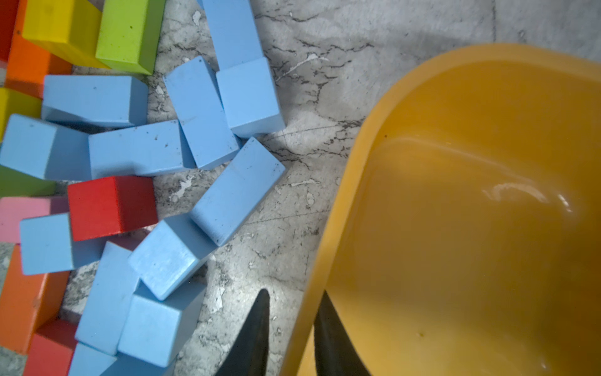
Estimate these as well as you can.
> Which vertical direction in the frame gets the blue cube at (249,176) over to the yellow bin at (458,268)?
Down.
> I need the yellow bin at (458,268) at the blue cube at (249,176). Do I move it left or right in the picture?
Left.
